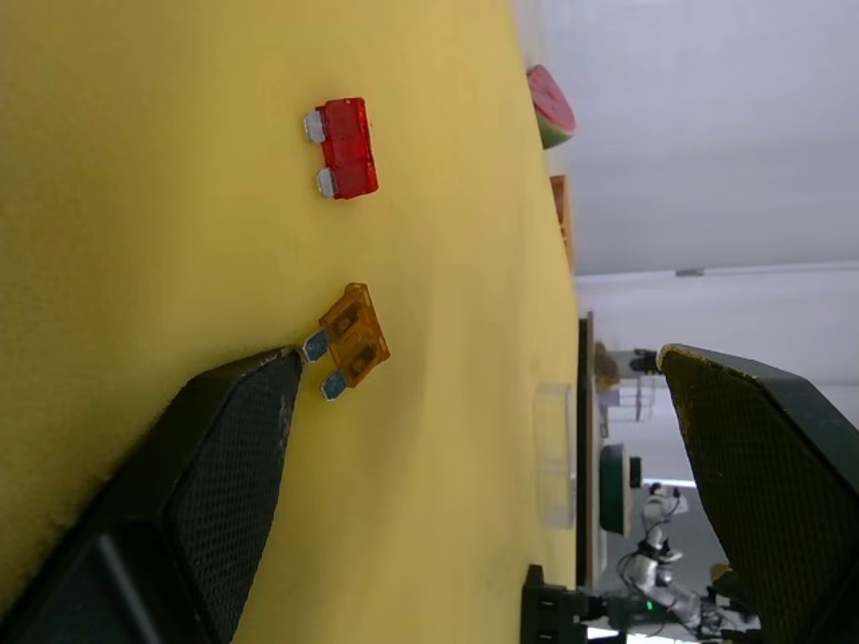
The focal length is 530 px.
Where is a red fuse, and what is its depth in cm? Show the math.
Position in the image: (338, 126)
Opposite edges: (332, 101), (348, 197)
Apparent span = sqrt((348 - 332)^2 + (197 - 101)^2) = 97 px
True span ≈ 1.8 cm
Distance from the camera = focal length * true span / apparent span = 530 * 1.8 / 97 = 9.8 cm
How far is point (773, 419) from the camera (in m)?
0.067
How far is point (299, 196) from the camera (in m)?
0.103
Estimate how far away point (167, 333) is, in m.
0.071
